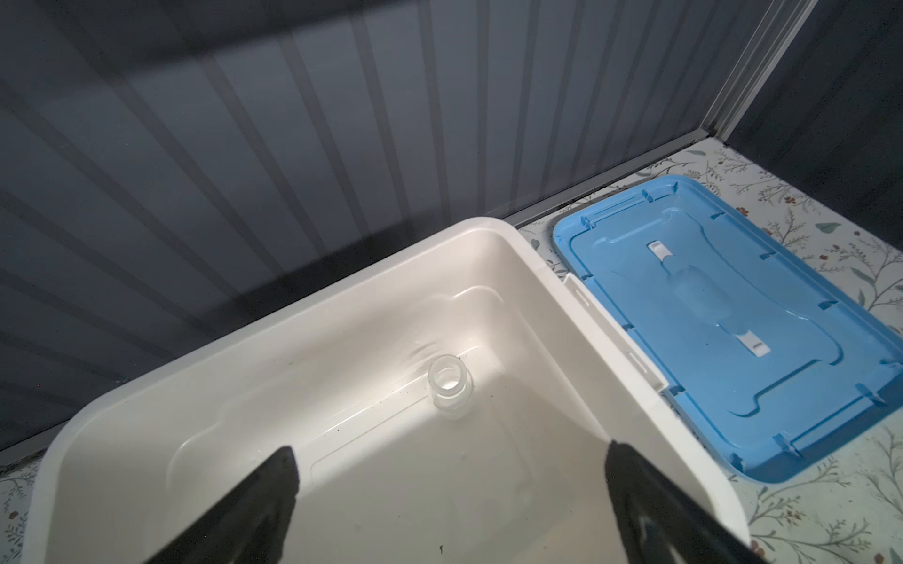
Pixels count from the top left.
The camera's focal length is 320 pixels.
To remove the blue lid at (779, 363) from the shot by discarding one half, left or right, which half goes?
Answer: Right.
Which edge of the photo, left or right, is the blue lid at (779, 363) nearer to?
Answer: Right.
